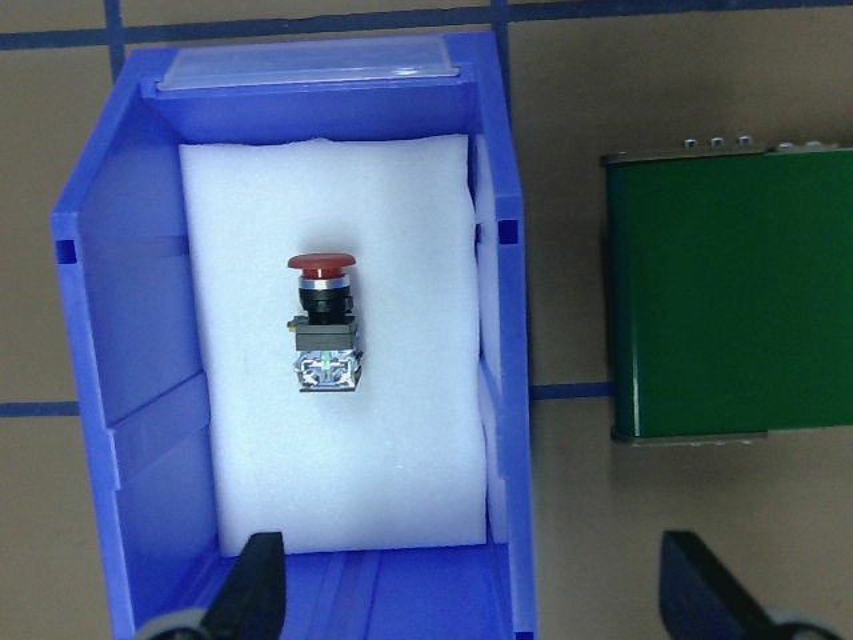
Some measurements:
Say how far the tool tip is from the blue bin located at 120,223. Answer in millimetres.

Approximately 240 mm.

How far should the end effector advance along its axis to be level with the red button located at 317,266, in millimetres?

Approximately 186 mm.

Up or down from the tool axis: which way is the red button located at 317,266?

Up.

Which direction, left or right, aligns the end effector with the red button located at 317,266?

Left.

